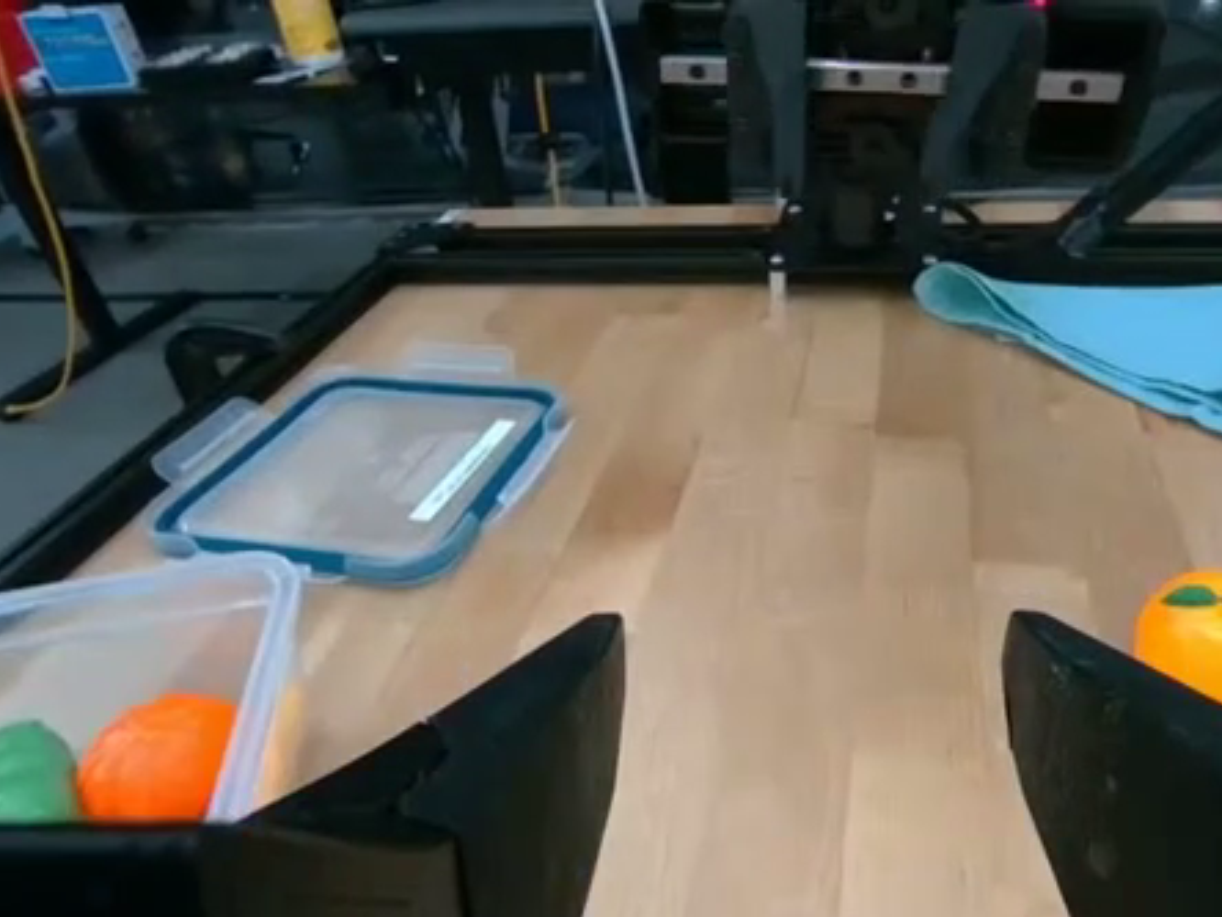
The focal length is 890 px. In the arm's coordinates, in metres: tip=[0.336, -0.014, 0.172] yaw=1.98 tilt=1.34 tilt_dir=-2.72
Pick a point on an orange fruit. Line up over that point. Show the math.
Orange fruit: at (1217, 631)
Spot straight below the gripper: below the image
Error right in the image ≈ 0.143 m
Error up in the image ≈ 0.143 m
Image right, in the arm's axes = (cos(yaw), sin(yaw)) = (cos(1.98), sin(1.98)) = (-0.398, 0.917)
Image up, in the arm's axes = (-sin(yaw), cos(yaw)) = (-0.917, -0.398)
Move = error right × image right + error up × image up = 0.143 × (-0.398, 0.917) + 0.143 × (-0.917, -0.398) = (-0.188, 0.074) m
Goal = tip + move = (0.336, -0.014) + (-0.188, 0.074) = (0.148, 0.060) m
Distance to move = √((-0.188)² + 0.074²) = 0.202 m
Already lined up (within 0.02 m)? 0.202 ≥ 0.02, so no
